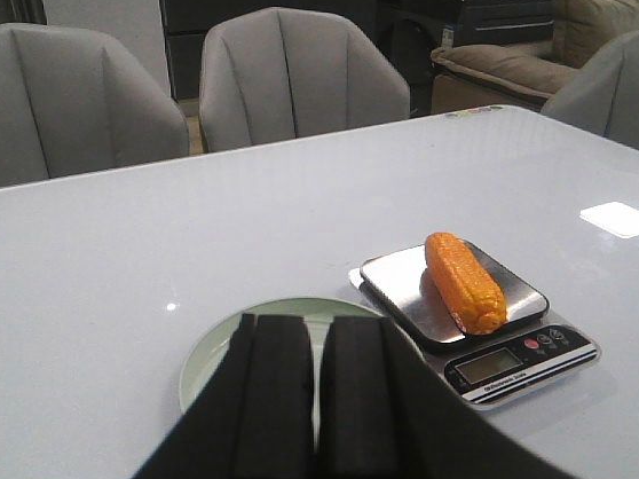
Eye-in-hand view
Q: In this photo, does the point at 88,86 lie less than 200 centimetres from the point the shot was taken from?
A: yes
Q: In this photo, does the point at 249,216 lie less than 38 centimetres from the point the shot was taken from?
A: no
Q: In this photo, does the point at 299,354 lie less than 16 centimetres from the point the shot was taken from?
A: yes
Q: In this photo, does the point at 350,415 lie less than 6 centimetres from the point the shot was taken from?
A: no
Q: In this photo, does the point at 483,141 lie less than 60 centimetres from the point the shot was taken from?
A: no
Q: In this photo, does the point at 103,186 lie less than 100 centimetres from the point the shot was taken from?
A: yes
